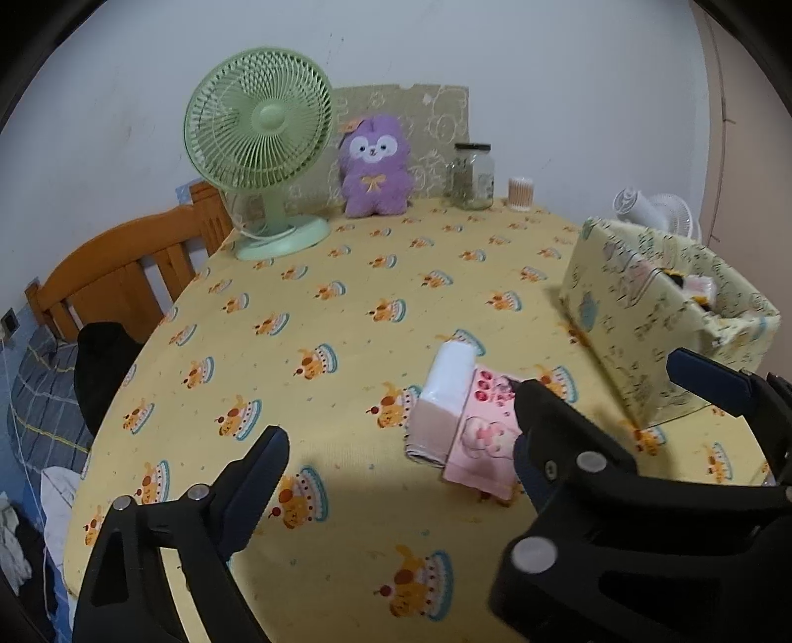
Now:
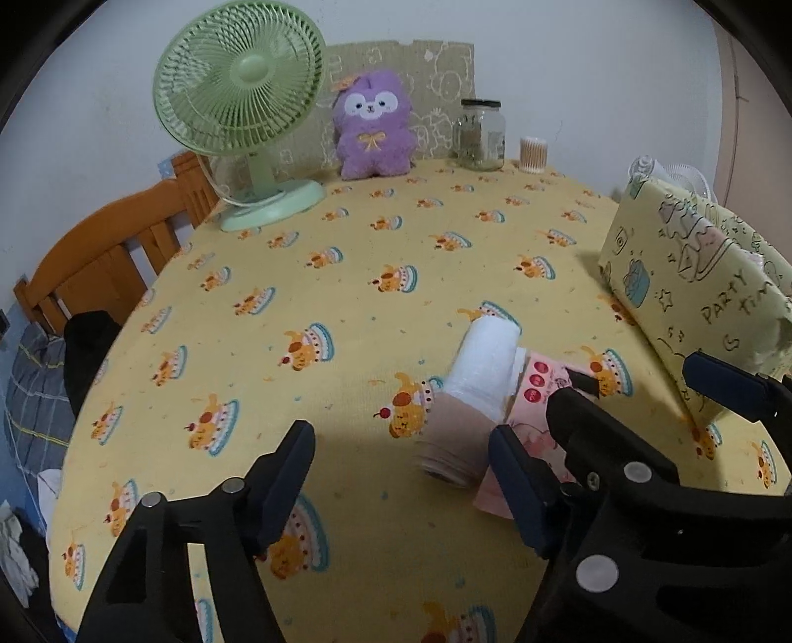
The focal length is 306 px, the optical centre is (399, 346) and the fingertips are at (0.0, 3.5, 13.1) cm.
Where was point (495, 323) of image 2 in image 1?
[460, 346]
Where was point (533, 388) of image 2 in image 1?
[481, 390]
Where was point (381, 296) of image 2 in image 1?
[375, 324]
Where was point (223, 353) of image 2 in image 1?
[247, 364]
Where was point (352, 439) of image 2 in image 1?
[349, 428]
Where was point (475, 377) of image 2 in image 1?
[443, 385]
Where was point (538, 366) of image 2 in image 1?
[484, 374]
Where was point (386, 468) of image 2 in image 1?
[374, 448]
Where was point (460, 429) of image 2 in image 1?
[430, 422]
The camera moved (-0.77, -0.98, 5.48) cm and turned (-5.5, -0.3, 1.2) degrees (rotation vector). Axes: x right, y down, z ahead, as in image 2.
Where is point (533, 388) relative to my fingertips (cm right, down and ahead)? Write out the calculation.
Same point in image 1: (481, 390)
Lens distortion: too large to triangulate
Depth by eye ≈ 13.3 cm
Right of the camera ≈ 6.3 cm
Down from the camera ≈ 2.0 cm
Offset = (right, down, depth) − fingertips = (6.3, 2.0, 13.3) − (0.0, 3.5, 13.1) = (6.3, -1.5, 0.2) cm
Between the fingers? no
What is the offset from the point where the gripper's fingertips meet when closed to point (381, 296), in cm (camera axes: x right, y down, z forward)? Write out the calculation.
Same point in image 1: (375, 324)
Lens distortion: small
Without the rotation = (375, 324) rotated by (5.5, 0.3, -1.2) degrees = (376, 295)
Parallax in x = 376 − 381 = -5 px, too small to triangulate
Depth by eye ≈ 22.0 cm
Right of the camera = (x − centre x) × depth ÷ focal length = (381 − 399) × 22.0 ÷ 306 = -1.3 cm
Down from the camera = (y − centre y) × depth ÷ focal length = (296 − 346) × 22.0 ÷ 306 = -3.6 cm
Offset = (right, down, depth) − fingertips = (-1.3, -3.6, 22.0) − (0.0, 3.5, 13.1) = (-1.3, -7.1, 8.9) cm
Between the fingers? no
